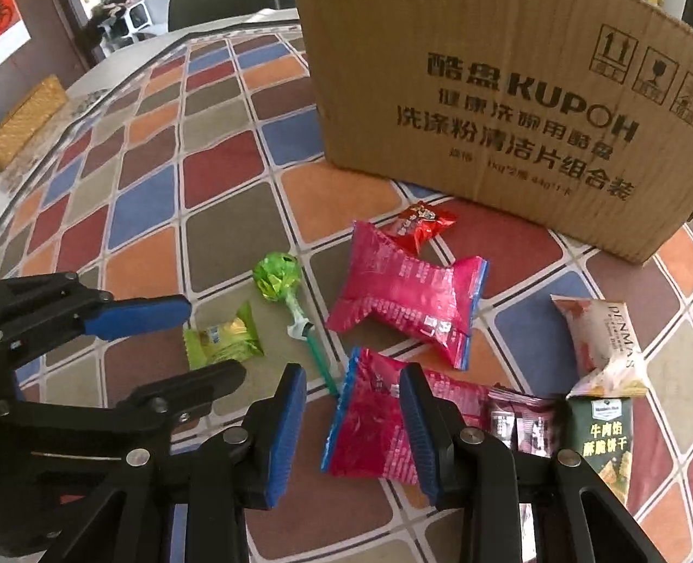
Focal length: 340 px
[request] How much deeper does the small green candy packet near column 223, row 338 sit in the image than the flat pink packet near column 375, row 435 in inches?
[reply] Roughly 1.3 in.
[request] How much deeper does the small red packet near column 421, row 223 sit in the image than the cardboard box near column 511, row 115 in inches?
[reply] Roughly 1.8 in.
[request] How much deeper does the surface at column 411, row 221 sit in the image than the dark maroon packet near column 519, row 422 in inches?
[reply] Roughly 2.3 in.
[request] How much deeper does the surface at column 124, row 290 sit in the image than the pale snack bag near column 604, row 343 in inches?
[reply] Roughly 3.1 in.
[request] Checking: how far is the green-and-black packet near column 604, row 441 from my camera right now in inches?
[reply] The green-and-black packet near column 604, row 441 sits about 4.3 in away.
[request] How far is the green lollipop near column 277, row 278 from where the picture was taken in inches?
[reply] Around 6.3 in.
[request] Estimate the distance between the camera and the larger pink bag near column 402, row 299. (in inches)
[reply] About 5.5 in from the camera.
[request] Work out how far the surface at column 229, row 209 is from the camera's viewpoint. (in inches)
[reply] It's 8.6 in away.
